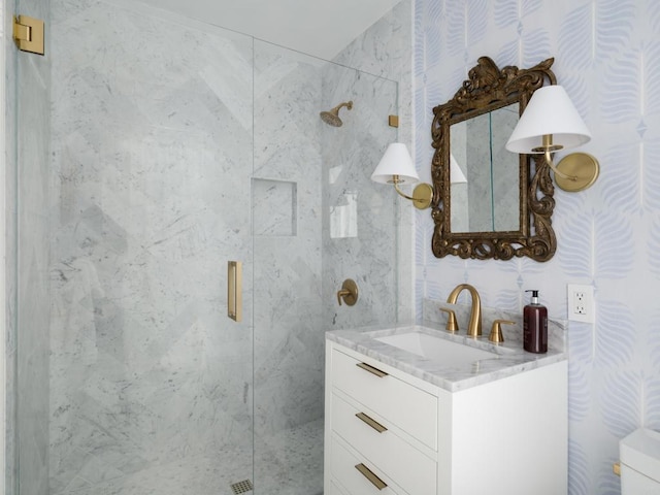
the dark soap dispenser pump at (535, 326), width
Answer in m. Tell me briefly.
Something like 0.07 meters.
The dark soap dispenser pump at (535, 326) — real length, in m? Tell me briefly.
Roughly 0.19 meters at its longest.
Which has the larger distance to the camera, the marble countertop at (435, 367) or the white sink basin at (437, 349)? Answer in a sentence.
The white sink basin is deeper.
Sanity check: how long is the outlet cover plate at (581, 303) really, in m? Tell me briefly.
Looks like 0.12 meters.
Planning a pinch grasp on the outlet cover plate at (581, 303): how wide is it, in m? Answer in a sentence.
I'd put it at 0.08 meters.
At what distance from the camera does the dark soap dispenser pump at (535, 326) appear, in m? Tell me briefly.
1.28 meters from the camera.
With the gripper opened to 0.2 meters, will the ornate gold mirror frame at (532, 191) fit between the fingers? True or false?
False
